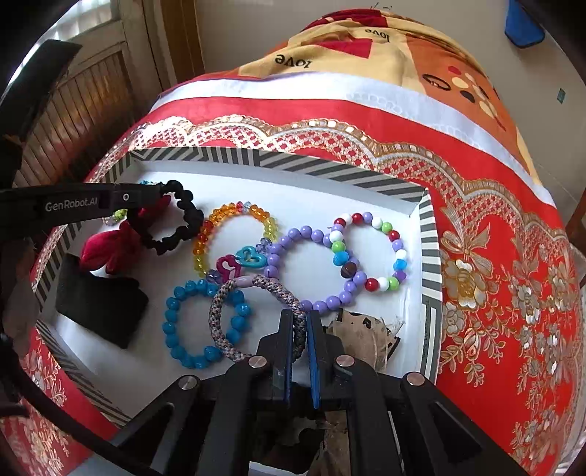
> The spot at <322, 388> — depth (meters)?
around 0.068m
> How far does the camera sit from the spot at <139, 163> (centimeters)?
around 21.0cm
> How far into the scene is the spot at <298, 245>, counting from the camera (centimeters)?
around 16.7cm
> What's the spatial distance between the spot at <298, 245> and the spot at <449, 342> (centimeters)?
around 13.7cm
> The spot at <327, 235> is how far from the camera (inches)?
around 6.4in
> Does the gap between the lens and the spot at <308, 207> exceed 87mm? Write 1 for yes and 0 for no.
1
